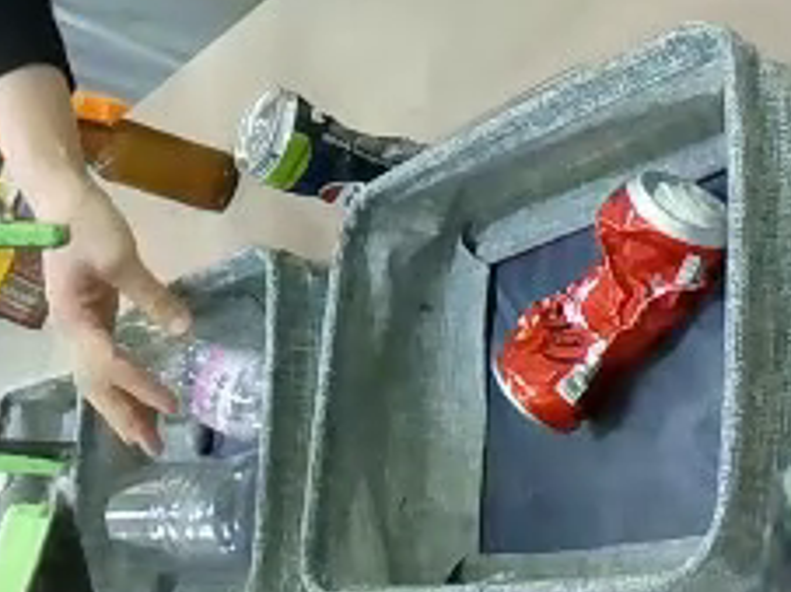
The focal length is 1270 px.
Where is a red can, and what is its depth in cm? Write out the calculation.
Pixel: (600, 306)
Opposite edges: (532, 414), (701, 186)
Size in pixels = sqrt((701 - 532)^2 + (414 - 186)^2) = 284 px
True size ≈ 12.7 cm
Depth = focal length * true size / size in pixels = 1270 * 12.7 / 284 = 56.8 cm
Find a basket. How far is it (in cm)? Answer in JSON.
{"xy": [600, 75], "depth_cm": 53.0}
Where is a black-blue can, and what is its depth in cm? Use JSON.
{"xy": [295, 141], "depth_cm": 68.8}
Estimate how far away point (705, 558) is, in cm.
40.0
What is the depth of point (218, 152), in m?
1.063
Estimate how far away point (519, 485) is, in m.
0.614
